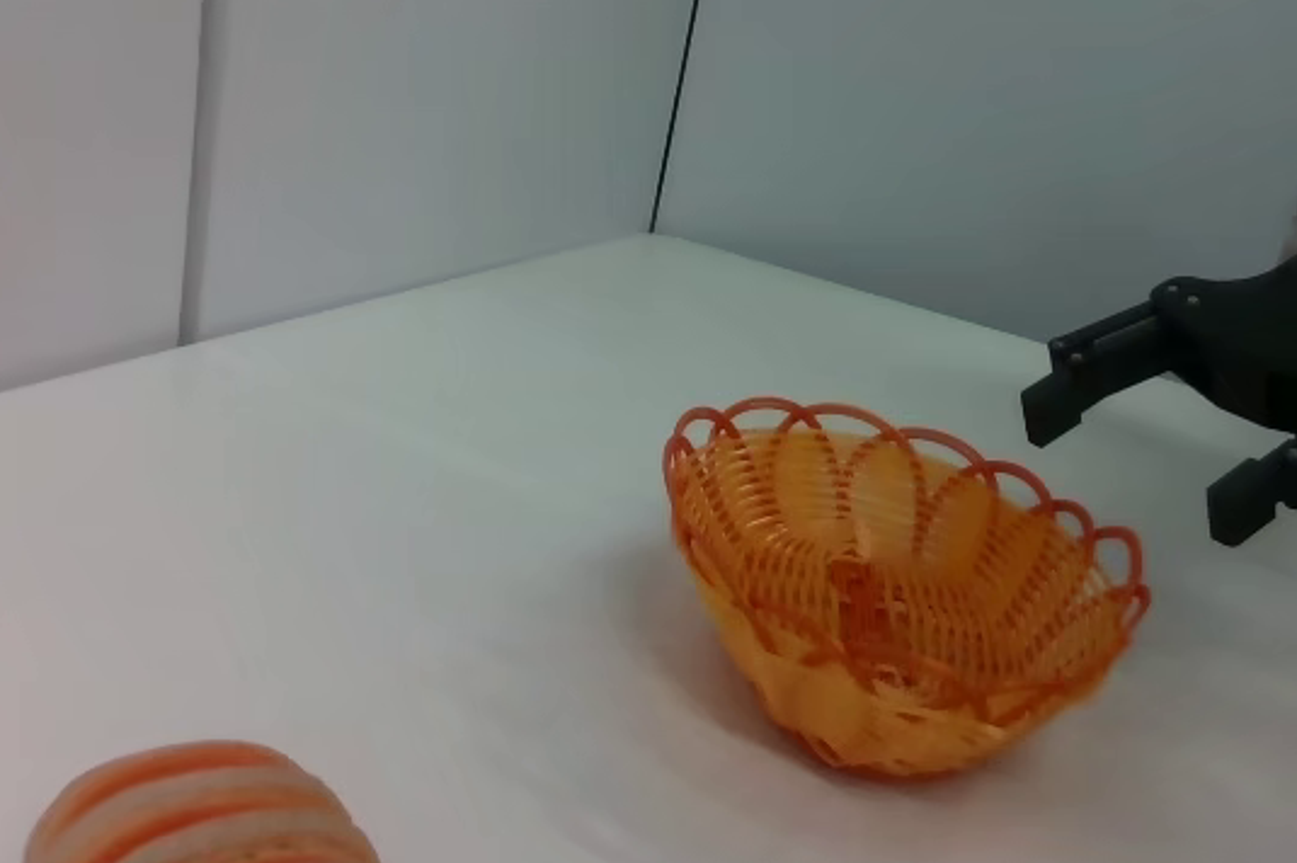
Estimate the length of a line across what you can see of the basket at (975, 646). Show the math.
True size ~ 12.6 cm
Opposite edges: (668, 486), (1084, 695)
Size in the image = sqrt((1084 - 668)**2 + (695 - 486)**2) = 466 px
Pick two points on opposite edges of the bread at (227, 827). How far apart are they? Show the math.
True size ~ 5.7 cm
Opposite edges: (35, 827), (355, 827)
Size in the image = 355 - 35 = 320 px
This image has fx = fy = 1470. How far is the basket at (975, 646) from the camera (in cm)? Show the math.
Depth = focal length * true size / size in the image = 1470 * 12.6 / 466 = 39.7 cm
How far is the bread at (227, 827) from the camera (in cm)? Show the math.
Depth = focal length * true size / size in the image = 1470 * 5.7 / 320 = 26.2 cm
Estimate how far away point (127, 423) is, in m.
0.509
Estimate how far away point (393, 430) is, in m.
0.545
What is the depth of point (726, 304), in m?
0.800
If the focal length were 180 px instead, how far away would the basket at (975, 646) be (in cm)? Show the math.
Depth = focal length * true size / size in the image = 180 * 12.6 / 466 = 4.9 cm
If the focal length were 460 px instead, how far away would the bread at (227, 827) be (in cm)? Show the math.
Depth = focal length * true size / size in the image = 460 * 5.7 / 320 = 8.2 cm
